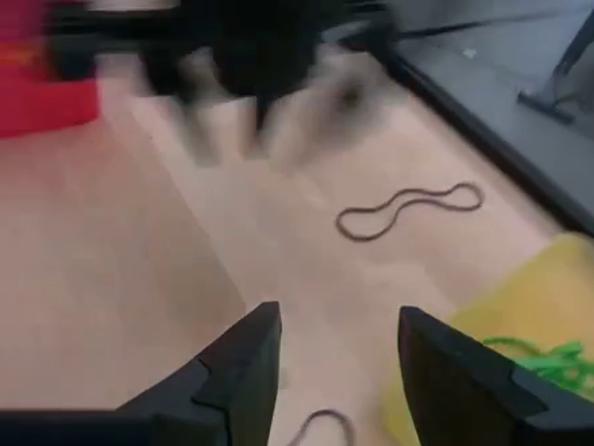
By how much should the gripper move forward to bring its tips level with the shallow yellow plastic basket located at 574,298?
8.6 in
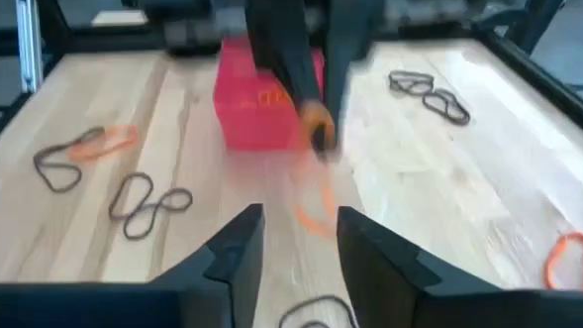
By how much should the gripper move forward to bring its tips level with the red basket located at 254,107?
8.9 in
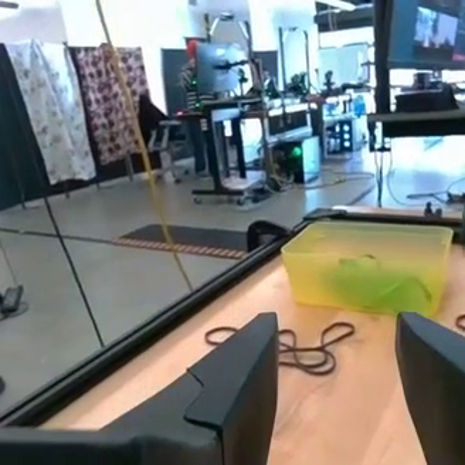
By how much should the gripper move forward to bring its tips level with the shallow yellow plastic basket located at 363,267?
14.6 in
